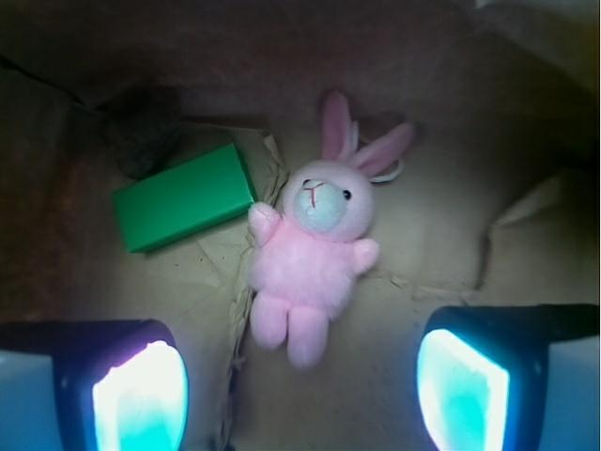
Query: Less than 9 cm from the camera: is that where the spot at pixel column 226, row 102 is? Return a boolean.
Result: false
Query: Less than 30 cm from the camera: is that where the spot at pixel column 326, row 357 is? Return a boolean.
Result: true
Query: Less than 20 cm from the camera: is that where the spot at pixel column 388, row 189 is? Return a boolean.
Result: true
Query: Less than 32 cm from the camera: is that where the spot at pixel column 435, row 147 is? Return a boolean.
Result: true
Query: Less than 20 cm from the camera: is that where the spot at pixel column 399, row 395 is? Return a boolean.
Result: true
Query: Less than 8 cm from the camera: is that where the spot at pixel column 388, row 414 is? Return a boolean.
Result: false
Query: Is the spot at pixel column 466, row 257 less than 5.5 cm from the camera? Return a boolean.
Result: false
